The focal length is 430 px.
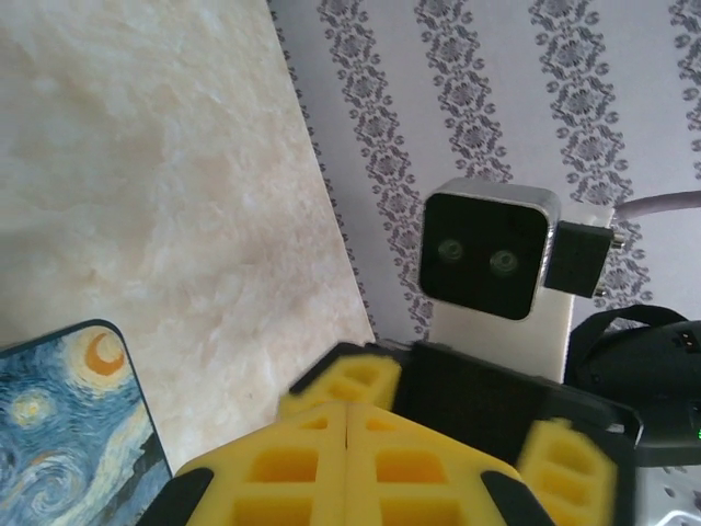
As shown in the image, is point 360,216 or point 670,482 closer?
point 670,482

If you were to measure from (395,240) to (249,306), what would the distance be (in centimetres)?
32.6

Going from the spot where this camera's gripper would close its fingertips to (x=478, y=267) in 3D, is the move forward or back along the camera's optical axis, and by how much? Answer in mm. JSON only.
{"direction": "forward", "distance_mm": 55}

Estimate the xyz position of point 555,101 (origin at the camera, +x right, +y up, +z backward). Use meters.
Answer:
(0.272, 0.211, -0.546)

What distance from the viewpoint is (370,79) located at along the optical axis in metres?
0.629

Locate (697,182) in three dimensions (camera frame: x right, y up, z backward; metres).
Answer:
(0.426, 0.101, -0.513)

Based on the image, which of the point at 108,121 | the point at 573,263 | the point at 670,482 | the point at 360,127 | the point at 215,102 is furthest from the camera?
the point at 360,127

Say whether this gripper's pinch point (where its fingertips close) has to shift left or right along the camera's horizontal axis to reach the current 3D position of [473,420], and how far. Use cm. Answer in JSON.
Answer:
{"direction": "right", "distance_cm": 4.5}

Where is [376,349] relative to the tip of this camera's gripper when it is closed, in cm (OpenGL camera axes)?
(1.2, 0.3, -7.2)

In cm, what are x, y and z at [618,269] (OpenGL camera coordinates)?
(36.8, -0.3, -57.1)

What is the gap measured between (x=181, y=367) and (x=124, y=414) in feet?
0.423

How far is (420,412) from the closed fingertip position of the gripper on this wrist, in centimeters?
7.6

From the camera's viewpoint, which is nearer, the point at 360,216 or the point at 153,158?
the point at 153,158

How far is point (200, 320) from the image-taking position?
360 millimetres

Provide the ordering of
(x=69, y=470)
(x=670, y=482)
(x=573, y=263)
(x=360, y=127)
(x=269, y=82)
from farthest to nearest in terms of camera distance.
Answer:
(x=360, y=127) → (x=269, y=82) → (x=670, y=482) → (x=69, y=470) → (x=573, y=263)

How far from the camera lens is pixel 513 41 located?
0.546 metres

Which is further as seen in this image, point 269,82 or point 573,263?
point 269,82

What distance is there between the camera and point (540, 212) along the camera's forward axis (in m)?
0.132

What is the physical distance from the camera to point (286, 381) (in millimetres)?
444

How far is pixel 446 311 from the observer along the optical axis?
17.1 cm

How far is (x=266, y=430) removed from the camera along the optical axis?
77 mm

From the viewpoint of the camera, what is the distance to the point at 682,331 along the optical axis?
0.198 m

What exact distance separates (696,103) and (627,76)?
80 mm

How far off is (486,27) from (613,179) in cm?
25.4

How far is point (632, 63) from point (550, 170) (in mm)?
147

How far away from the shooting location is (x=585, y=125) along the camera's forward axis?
0.541m

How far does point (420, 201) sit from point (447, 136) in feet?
0.329
